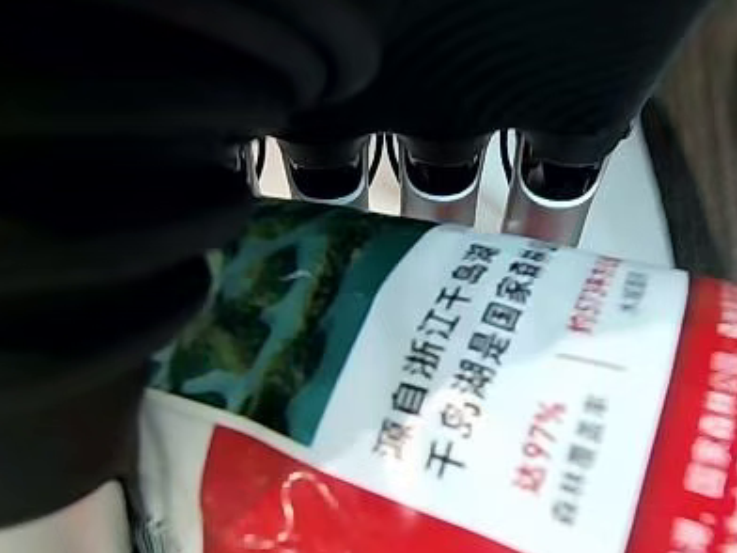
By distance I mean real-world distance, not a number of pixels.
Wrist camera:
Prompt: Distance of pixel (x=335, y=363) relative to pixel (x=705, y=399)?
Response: Around 1.8 inches, point to point.

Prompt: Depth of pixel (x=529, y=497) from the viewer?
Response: Maybe 2.4 inches.

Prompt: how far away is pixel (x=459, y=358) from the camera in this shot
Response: About 2.8 inches.

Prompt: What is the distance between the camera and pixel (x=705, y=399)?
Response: It's about 2.5 inches away.

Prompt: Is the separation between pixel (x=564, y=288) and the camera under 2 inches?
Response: no

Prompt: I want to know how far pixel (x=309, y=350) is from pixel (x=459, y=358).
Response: Estimated: 0.8 inches.

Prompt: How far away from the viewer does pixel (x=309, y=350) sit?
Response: I'd estimate 3.1 inches.

